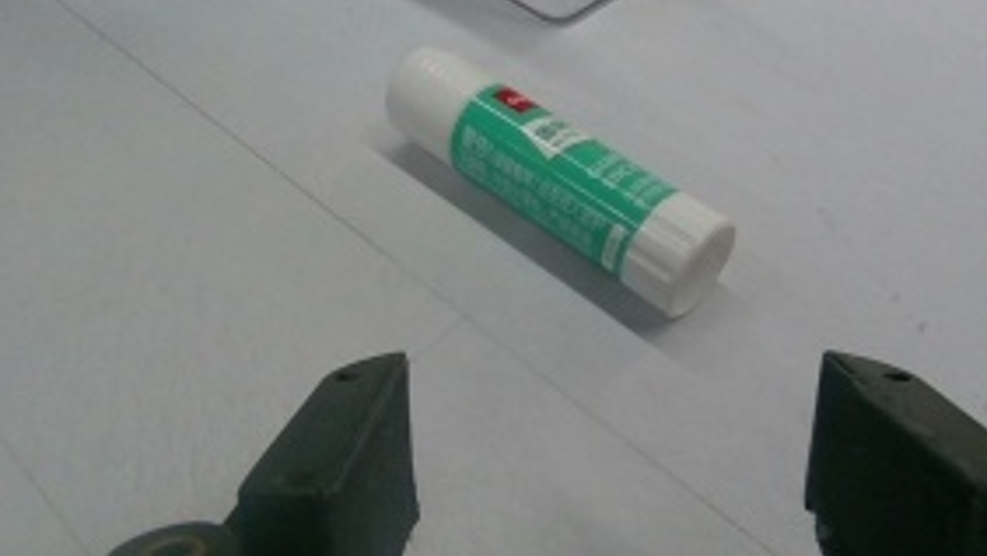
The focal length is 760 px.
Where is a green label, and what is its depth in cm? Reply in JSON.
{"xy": [558, 176], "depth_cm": 17.6}
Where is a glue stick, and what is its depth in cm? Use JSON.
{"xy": [631, 222], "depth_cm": 16.8}
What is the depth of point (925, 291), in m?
0.187
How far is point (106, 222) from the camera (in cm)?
20.2
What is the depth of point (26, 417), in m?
0.170
